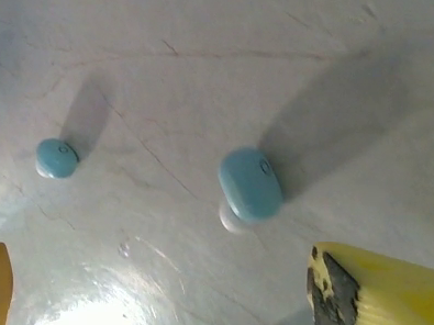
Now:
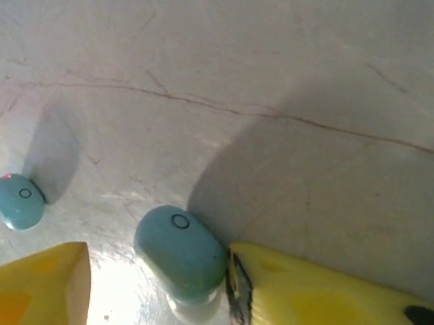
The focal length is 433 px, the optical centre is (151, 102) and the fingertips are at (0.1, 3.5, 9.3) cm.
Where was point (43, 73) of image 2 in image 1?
[84, 54]
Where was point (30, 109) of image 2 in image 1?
[71, 85]
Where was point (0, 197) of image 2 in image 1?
[44, 152]
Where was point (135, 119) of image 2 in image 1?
[153, 75]
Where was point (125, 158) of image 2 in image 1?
[146, 107]
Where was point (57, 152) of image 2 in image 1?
[90, 115]
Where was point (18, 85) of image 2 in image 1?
[62, 68]
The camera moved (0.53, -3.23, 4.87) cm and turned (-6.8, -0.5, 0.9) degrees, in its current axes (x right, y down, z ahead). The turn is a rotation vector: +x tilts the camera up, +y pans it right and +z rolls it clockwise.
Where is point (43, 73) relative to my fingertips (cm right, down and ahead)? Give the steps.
Match in image 1: (84, 54)
Lens distortion: small
Corrected for the turn = (84, 54) rotated by (6.8, 0.5, -0.9) degrees = (85, 2)
Parallax in y = 2 − 73 = -71 px
Pixels from centre = 2 − 102 = -100 px
Depth = (focal length × move down − pixels from centre × move ahead) ÷ parallax = (433 × (-3.23) − (-100) × 4.87) ÷ (-71) = (-1398.59 − (-487)) ÷ (-71) = -911.59 ÷ (-71) = 12.8 cm
Right of the camera = (x − centre x) × depth ÷ focal length = (43 − 151) × 12.8 ÷ 433 = -3.2 cm
Down from the camera = (y − centre y) × depth ÷ focal length = (73 − 102) × 12.8 ÷ 433 = -0.9 cm
From the fingertips = (right, down, depth) − fingertips = (-3.2, -0.9, 12.8) − (0.1, 3.5, 9.3) = (-3.3, -4.4, 3.5) cm
Between the fingers? no
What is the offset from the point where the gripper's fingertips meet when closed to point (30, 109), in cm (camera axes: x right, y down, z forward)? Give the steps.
Match in image 1: (71, 85)
Lens distortion: small
Corrected for the turn = (71, 85) rotated by (6.8, 0.5, -0.9) degrees = (73, 34)
Parallax in y = 34 − 109 = -75 px
Pixels from centre = 34 − 102 = -68 px
Depth = (focal length × move down − pixels from centre × move ahead) ÷ parallax = (433 × (-3.23) − (-68) × 4.87) ÷ (-75) = (-1398.59 − (-331.16)) ÷ (-75) = -1067.43 ÷ (-75) = 14.2 cm
Right of the camera = (x − centre x) × depth ÷ focal length = (30 − 151) × 14.2 ÷ 433 = -4.0 cm
Down from the camera = (y − centre y) × depth ÷ focal length = (109 − 102) × 14.2 ÷ 433 = 0.2 cm
From the fingertips = (right, down, depth) − fingertips = (-4.0, 0.2, 14.2) − (0.1, 3.5, 9.3) = (-4.1, -3.3, 4.9) cm
Between the fingers? no
